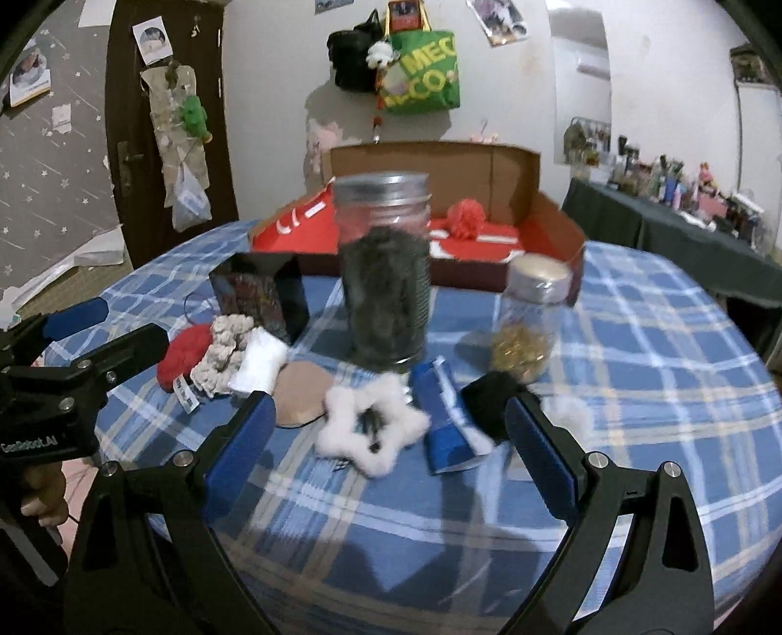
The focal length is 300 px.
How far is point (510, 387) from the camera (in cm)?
14.8
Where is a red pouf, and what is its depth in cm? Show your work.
Pixel: (465, 217)
Edge pixels: (445, 219), (486, 219)
Apparent size = 486 − 445 = 41 px
True size ≈ 6.0 cm
Distance from the camera = focal length × true size ÷ apparent size = 300 × 6.0 ÷ 41 = 43.9 cm
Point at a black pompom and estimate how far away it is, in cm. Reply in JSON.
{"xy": [488, 398], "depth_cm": 14.9}
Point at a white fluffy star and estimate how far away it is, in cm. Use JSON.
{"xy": [369, 425], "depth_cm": 16.2}
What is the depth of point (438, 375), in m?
0.178
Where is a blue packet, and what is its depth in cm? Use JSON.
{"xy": [442, 425], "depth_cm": 15.3}
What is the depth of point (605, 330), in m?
0.224
